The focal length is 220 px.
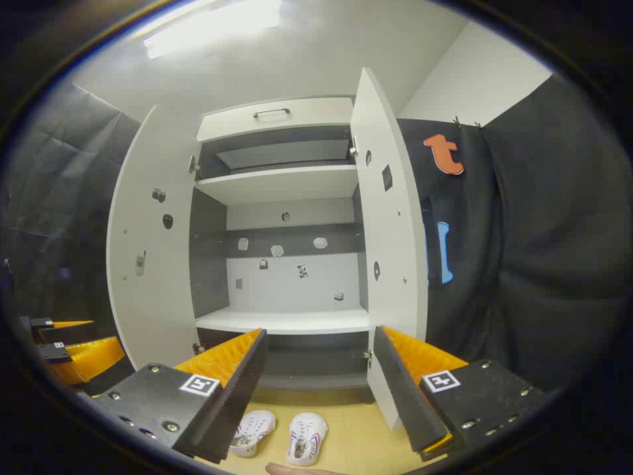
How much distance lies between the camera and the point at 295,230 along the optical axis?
2.603ft

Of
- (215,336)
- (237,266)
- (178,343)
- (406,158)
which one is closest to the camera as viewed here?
(406,158)

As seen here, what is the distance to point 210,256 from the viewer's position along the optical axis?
63.7cm

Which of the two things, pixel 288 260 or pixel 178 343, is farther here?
pixel 288 260

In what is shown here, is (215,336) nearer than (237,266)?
Yes

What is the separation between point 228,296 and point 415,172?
103.7 centimetres

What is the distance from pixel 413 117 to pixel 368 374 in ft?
7.644

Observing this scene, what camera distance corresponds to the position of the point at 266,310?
0.754 metres

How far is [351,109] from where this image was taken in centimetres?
55.9

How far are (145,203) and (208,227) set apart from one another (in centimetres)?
31.7

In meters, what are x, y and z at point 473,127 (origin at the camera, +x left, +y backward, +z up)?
(-0.958, -0.841, 0.776)

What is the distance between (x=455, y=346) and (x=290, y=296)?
0.908m

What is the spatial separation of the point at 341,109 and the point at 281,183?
1.113 ft

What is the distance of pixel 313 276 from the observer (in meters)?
0.771

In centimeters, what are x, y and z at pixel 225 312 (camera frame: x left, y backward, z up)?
(30.7, -62.3, -28.4)

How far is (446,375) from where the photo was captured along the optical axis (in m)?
0.061

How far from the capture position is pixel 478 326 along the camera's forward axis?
76.7 centimetres

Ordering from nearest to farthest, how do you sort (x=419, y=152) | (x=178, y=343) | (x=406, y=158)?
(x=406, y=158) < (x=178, y=343) < (x=419, y=152)

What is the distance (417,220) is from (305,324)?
418mm

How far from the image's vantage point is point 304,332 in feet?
1.522

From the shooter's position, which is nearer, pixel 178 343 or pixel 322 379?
pixel 178 343

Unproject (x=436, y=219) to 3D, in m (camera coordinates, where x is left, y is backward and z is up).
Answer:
(-0.554, -0.856, 0.098)

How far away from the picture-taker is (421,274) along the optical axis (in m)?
0.227
